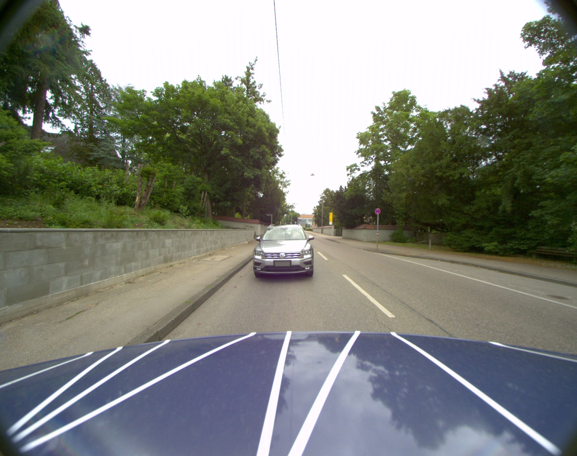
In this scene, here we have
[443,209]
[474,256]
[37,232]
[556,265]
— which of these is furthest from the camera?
[443,209]

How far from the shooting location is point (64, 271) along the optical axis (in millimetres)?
3508

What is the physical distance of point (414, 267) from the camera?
8723mm

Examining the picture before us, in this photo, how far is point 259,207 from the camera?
27.2 m

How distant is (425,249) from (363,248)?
4767 mm

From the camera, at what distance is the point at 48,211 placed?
5.25 meters

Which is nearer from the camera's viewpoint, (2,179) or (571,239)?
(2,179)

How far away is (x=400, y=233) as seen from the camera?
22.4 m

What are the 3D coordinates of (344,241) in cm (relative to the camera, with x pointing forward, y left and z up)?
(2361, -635, -134)

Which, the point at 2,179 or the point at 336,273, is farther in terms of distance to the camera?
the point at 336,273

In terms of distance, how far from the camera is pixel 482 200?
483 inches

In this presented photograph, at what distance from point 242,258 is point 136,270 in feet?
16.5

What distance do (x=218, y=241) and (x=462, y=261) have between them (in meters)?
12.8

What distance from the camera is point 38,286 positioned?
315cm

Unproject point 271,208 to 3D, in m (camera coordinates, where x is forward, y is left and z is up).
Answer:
(25.74, 2.37, 2.79)

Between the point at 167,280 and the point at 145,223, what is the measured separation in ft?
12.6

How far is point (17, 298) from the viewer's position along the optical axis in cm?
291

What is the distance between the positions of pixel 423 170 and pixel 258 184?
1260 centimetres

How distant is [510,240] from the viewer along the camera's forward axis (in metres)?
11.5

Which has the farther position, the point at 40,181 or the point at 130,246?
the point at 40,181

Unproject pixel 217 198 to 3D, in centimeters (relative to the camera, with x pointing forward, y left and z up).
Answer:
(1815, 646, 283)

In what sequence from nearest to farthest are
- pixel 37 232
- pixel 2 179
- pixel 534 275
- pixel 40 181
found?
pixel 2 179 → pixel 37 232 → pixel 40 181 → pixel 534 275

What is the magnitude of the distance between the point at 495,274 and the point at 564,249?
19.8ft
